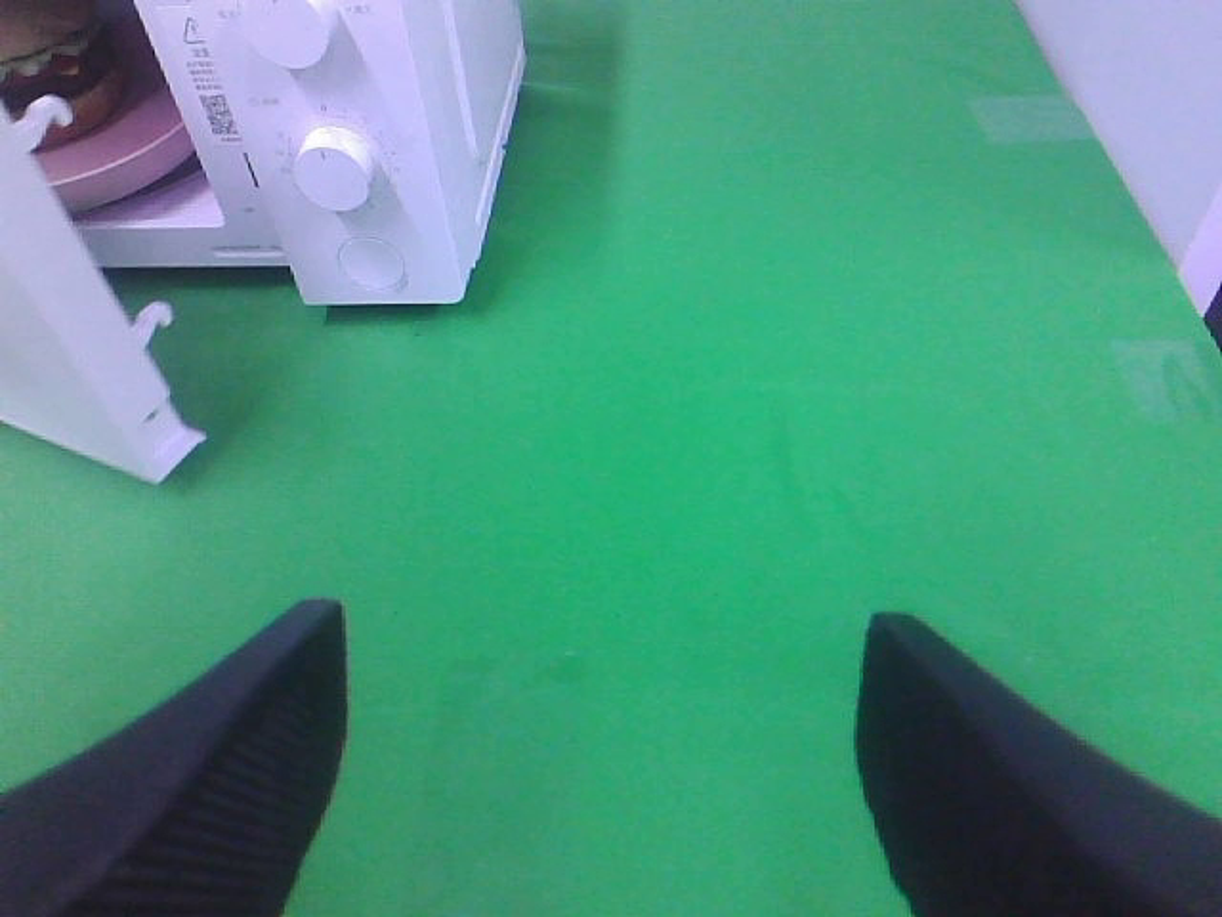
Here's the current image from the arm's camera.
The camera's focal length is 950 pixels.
The straight-line distance between the burger at x=58, y=52 and the white dial at x=333, y=170 is 22 centimetres.
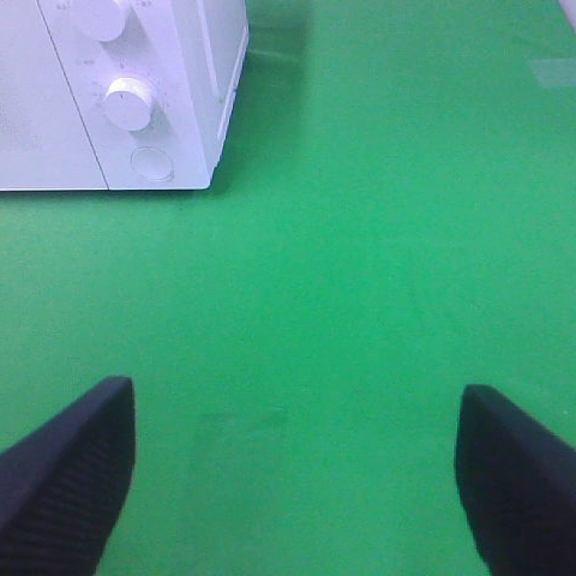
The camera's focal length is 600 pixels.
The straight-line distance between the round button at x=107, y=23 and the white dial at x=129, y=101 is 6 centimetres.
